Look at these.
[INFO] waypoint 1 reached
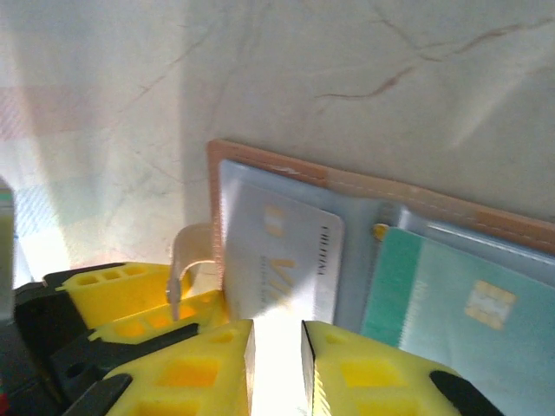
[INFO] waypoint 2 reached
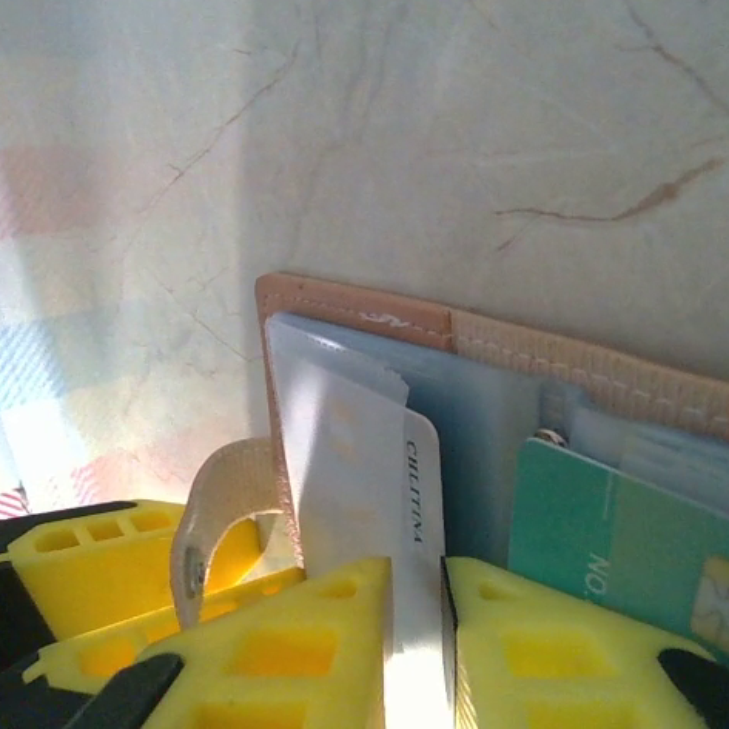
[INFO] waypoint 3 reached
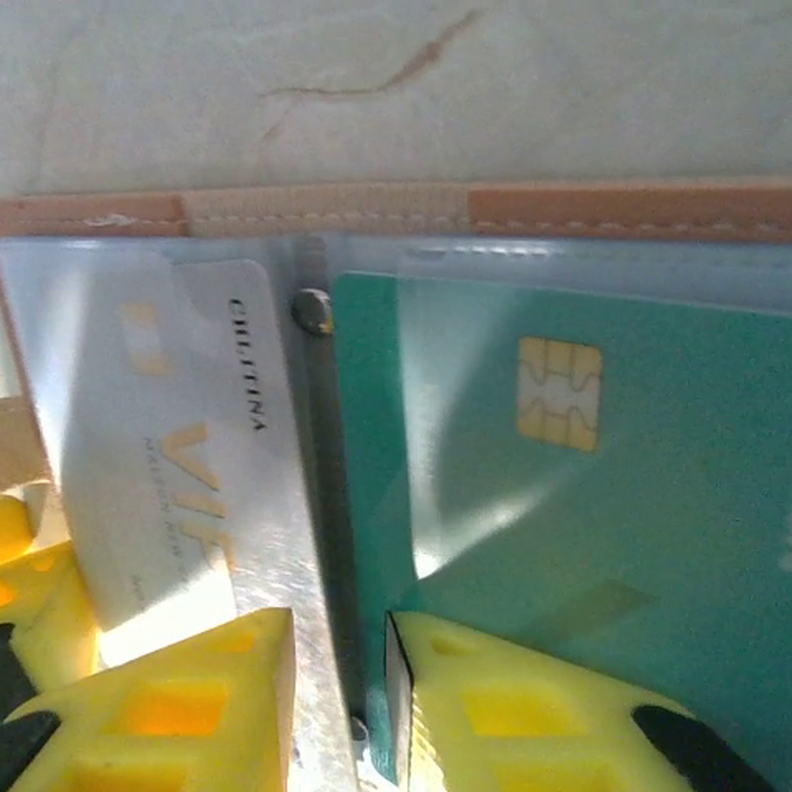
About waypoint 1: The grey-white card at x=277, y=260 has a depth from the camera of 12.4 cm.
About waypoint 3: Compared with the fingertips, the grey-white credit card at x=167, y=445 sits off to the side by 2.8 cm to the left.
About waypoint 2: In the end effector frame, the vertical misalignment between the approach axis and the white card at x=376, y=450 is 1.2 cm up.
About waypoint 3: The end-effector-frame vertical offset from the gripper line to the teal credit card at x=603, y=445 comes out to 4.0 cm up.
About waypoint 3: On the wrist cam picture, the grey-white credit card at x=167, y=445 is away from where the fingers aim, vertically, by 2.0 cm up.
